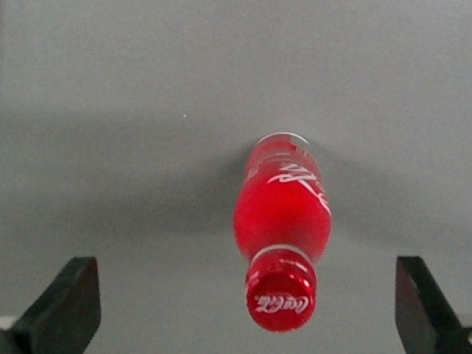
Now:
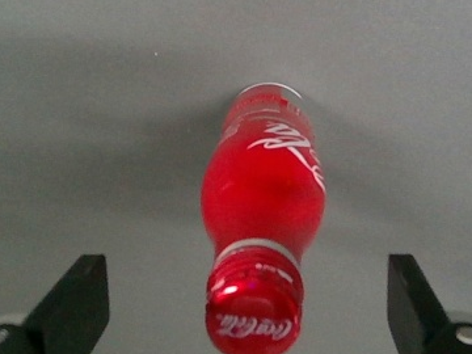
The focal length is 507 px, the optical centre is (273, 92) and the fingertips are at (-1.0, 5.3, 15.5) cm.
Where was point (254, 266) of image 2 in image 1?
[279, 260]
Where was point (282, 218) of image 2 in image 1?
[297, 230]
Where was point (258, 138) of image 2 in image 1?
[275, 174]
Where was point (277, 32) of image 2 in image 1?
[283, 90]
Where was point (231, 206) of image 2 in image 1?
[258, 224]
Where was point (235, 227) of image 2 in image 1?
[262, 238]
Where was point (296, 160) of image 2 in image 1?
[305, 189]
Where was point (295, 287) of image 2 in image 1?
[310, 275]
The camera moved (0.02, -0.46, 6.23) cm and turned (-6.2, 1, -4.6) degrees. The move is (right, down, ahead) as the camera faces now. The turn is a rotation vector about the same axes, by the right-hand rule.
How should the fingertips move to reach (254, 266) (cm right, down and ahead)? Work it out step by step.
Match in image 1: (279, 260)
Lens distortion: small
Without the rotation = (279, 260) rotated by (6.2, -1, 4.6) degrees = (259, 201)
Disparity in y = 201 − 266 = -65 px
Pixels from centre = 201 − 92 = 109 px
Depth = (focal length × move down − pixels from centre × move ahead) / disparity = (507 × (-0.46) − 109 × 6.23) / (-65) = (-233.22 − 679.07) / (-65) = -912.29 / (-65) = 14.0 cm
Right of the camera = (x − centre x) × depth / focal length = (254 − 273) × 14.0 / 507 = -0.5 cm
Down from the camera = (y − centre y) × depth / focal length = (266 − 92) × 14.0 / 507 = 4.8 cm
Offset = (right, down, depth) − fingertips = (-0.5, 4.8, 14.0) − (-1.0, 5.3, 15.5) = (0.5, -0.5, -1.5) cm
Between the fingers? yes
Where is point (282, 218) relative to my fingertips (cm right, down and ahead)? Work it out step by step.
Match in image 1: (297, 230)
Lens distortion: small
Without the rotation = (297, 230) rotated by (6.2, -1, 4.6) degrees = (279, 174)
Disparity in y = 174 − 218 = -44 px
Pixels from centre = 174 − 92 = 82 px
Depth = (focal length × move down − pixels from centre × move ahead) / disparity = (507 × (-0.46) − 82 × 6.23) / (-44) = (-233.22 − 510.86) / (-44) = -744.08 / (-44) = 16.9 cm
Right of the camera = (x − centre x) × depth / focal length = (282 − 273) × 16.9 / 507 = 0.3 cm
Down from the camera = (y − centre y) × depth / focal length = (218 − 92) × 16.9 / 507 = 4.2 cm
Offset = (right, down, depth) − fingertips = (0.3, 4.2, 16.9) − (-1.0, 5.3, 15.5) = (1.3, -1.1, 1.4) cm
Between the fingers? no
